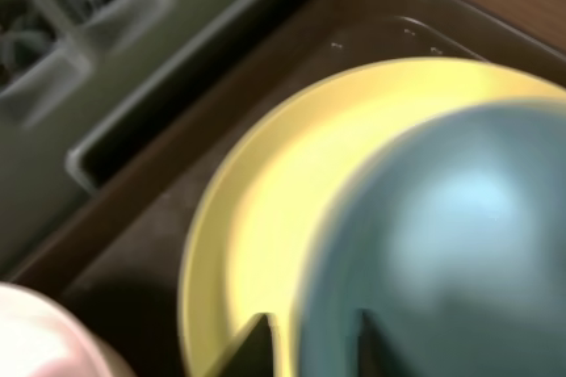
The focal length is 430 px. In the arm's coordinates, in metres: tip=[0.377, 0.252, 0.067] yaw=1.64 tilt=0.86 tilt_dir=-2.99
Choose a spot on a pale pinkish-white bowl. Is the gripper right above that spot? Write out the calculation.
Pale pinkish-white bowl: pixel (1, 365)
Going straight down, the gripper lands at: (323, 364)
Error right in the picture ≈ -0.119 m
Error up in the picture ≈ -0.002 m
Picture right, in the arm's axes = (cos(yaw), sin(yaw)) = (cos(1.64), sin(1.64)) = (-0.069, 0.998)
Picture up, in the arm's axes = (-sin(yaw), cos(yaw)) = (-0.998, -0.069)
Move = error right * picture right + error up * picture up = -0.119 * (-0.069, 0.998) + (-0.002) * (-0.998, -0.069) = (0.010, -0.119) m
Target = tip + move = (0.377, 0.252) + (0.010, -0.119) = (0.387, 0.133) m
Distance to move = sqrt(0.010^2 + (-0.119)^2) = 0.119 m
Lined up (within 0.02 m)? 0.119 >= 0.02, so no
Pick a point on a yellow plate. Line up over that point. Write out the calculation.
Yellow plate: pixel (288, 168)
Going straight down, the gripper lands at: (323, 364)
Error right in the picture ≈ -0.016 m
Error up in the picture ≈ 0.079 m
Picture right, in the arm's axes = (cos(yaw), sin(yaw)) = (cos(1.64), sin(1.64)) = (-0.069, 0.998)
Picture up, in the arm's axes = (-sin(yaw), cos(yaw)) = (-0.998, -0.069)
Move = error right * picture right + error up * picture up = -0.016 * (-0.069, 0.998) + 0.079 * (-0.998, -0.069) = (-0.078, -0.021) m
Target = tip + move = (0.377, 0.252) + (-0.078, -0.021) = (0.299, 0.231) m
Distance to move = sqrt((-0.078)^2 + (-0.021)^2) = 0.081 m
Lined up before the move (within 0.02 m)? 0.081 >= 0.02, so no
